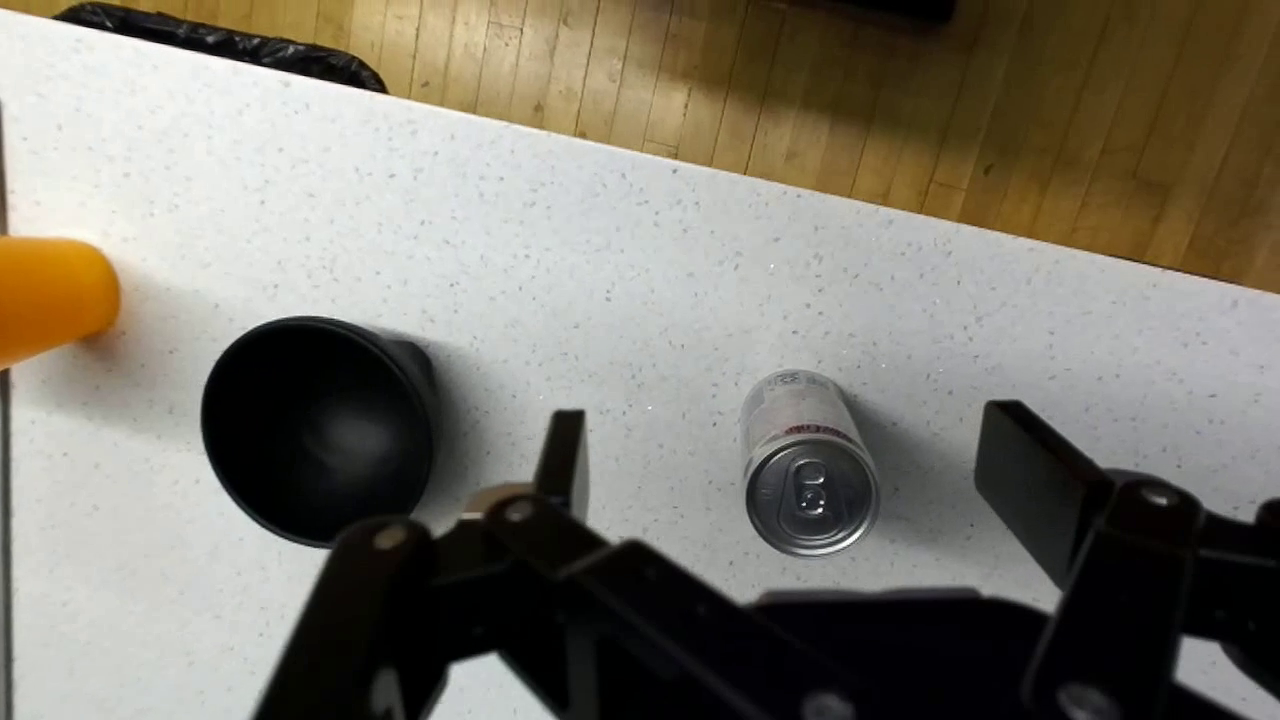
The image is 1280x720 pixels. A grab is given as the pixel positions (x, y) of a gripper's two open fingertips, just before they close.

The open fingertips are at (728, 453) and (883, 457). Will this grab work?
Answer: Yes

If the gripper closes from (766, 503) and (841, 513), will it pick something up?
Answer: No

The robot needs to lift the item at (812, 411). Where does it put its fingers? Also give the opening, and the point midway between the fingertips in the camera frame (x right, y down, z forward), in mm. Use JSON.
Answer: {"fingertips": [[720, 487], [890, 447]], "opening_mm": 76, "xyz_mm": [71, 47, 326]}

